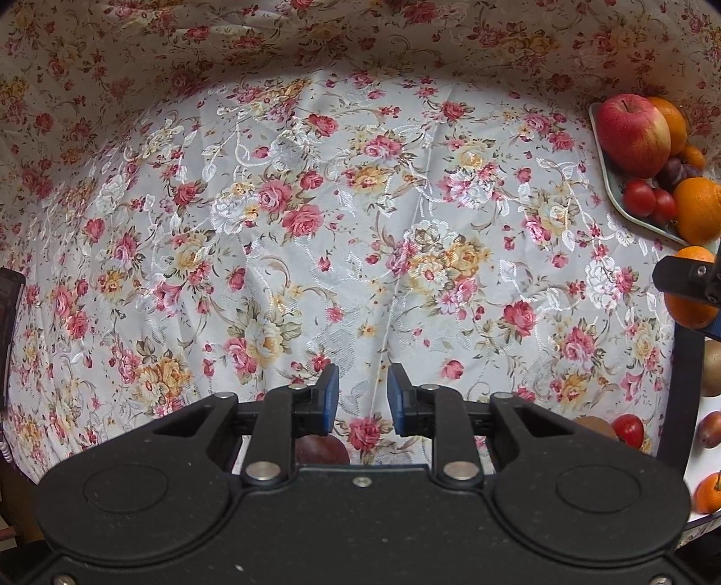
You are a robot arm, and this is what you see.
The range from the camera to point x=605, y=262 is 221 mm.
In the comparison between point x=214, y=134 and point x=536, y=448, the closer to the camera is point x=536, y=448.
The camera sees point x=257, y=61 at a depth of 277 mm.
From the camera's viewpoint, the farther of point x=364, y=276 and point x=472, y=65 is point x=472, y=65.
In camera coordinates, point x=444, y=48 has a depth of 253 mm.
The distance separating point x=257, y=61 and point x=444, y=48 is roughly 190 mm.
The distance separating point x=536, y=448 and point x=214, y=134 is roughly 315 mm.
